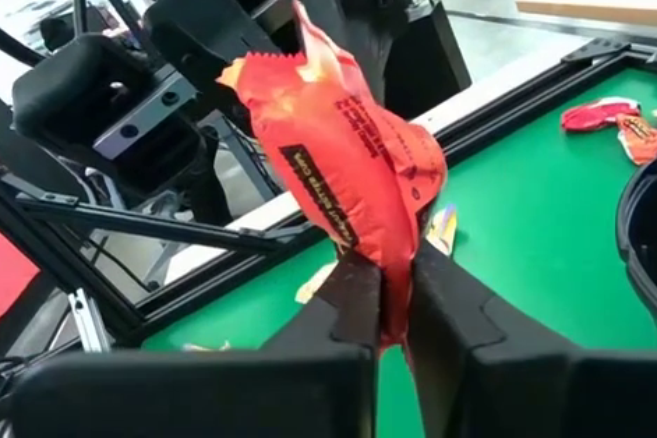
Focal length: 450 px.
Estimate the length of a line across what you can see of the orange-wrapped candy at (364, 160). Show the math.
Physical span ~ 3.3 cm
Endpoints: (297, 203), (418, 127)
Span in the image = sqrt((418 - 297)**2 + (203 - 127)**2) = 143 px
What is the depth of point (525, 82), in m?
0.619
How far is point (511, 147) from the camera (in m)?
0.544
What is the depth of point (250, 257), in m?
0.602
